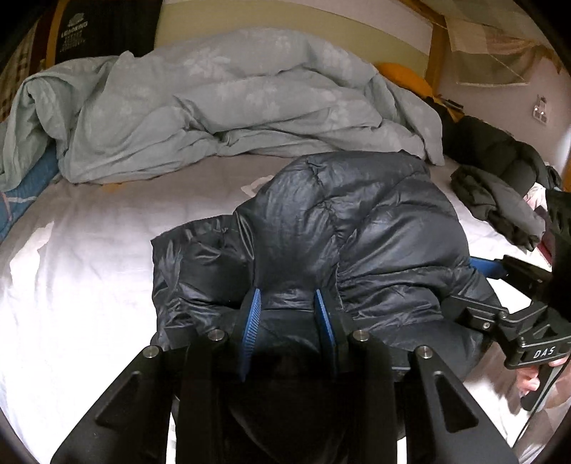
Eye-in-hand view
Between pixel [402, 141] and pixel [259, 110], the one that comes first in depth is pixel [259, 110].
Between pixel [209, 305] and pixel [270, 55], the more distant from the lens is pixel [270, 55].
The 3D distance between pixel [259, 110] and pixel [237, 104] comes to 4.5 centimetres.
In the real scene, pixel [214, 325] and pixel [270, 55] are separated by 55.8 centimetres, point to point.
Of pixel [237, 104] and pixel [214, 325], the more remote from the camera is pixel [237, 104].
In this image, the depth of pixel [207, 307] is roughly 11.9 centimetres.
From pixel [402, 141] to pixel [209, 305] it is 59.7 centimetres.
